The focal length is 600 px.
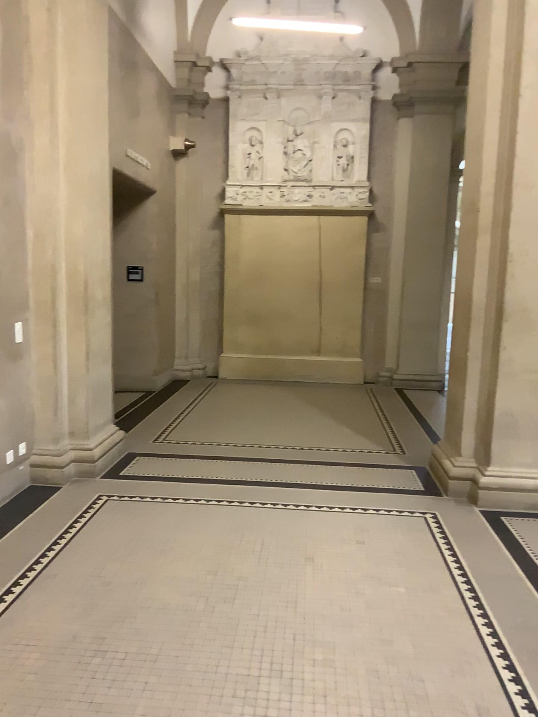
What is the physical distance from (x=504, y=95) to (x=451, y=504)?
2.88 metres

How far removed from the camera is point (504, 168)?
4137 mm

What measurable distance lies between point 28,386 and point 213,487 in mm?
1584

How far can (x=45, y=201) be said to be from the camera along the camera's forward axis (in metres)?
4.35

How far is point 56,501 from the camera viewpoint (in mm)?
4098

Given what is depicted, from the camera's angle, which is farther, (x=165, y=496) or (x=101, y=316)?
(x=101, y=316)

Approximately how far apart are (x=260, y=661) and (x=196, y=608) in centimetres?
49

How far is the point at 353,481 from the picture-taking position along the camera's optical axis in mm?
4727

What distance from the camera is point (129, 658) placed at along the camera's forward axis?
8.20ft

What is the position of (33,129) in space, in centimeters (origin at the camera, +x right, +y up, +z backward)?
(-165, 157, -420)

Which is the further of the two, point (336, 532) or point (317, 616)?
point (336, 532)

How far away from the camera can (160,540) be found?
3.57 metres

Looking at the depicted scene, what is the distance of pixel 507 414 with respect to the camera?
14.0ft

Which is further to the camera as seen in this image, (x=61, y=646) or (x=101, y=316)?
(x=101, y=316)

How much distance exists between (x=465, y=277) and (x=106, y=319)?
9.21 ft

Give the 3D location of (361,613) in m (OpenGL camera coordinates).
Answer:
(0.45, -1.27, -2.88)

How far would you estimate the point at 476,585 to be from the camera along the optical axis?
3.15 m

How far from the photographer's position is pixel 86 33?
4.54 meters

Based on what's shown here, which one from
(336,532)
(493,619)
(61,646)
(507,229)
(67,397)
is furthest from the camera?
(67,397)

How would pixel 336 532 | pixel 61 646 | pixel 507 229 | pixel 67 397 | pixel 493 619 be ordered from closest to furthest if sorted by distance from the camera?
pixel 61 646 → pixel 493 619 → pixel 336 532 → pixel 507 229 → pixel 67 397

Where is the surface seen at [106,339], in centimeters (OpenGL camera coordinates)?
(-131, 10, -485)

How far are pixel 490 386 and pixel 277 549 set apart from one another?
1959 mm

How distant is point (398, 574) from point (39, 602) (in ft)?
6.09
